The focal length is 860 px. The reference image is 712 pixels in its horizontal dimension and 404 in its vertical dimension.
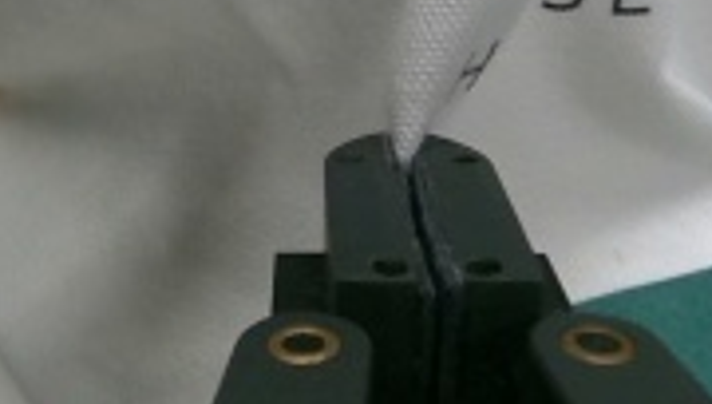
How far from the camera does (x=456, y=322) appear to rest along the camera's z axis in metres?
0.08

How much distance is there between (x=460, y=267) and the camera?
82mm

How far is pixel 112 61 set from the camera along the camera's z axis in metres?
0.14

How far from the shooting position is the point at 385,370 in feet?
0.27

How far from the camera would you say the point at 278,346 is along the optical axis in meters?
0.07

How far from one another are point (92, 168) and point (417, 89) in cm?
6.9

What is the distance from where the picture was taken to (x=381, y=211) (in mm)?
92

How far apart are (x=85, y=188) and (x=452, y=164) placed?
0.245ft

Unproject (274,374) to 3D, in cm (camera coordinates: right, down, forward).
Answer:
(-0.7, 1.4, 6.9)

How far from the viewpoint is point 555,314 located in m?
0.08

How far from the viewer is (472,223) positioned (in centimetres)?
9.0

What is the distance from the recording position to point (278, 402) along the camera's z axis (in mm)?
66

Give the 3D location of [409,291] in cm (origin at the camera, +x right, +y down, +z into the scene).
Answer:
(0.5, 0.8, 8.0)

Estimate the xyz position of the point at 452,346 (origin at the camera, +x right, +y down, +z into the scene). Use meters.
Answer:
(0.009, 0.013, 0.081)
